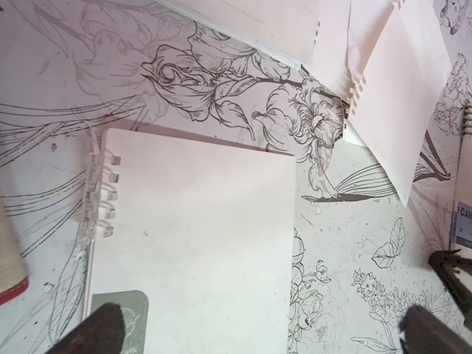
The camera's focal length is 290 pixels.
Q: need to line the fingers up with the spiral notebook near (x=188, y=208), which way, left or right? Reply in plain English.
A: Horizontally, the spiral notebook near (x=188, y=208) is offset from the gripper to the left.
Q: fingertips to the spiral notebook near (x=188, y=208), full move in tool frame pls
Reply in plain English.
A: Measured from the fingertips in the gripper frame, the spiral notebook near (x=188, y=208) lies 5.1 cm to the left, 2.8 cm down and 9.7 cm forward.
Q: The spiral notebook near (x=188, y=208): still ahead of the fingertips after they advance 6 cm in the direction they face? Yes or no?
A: yes
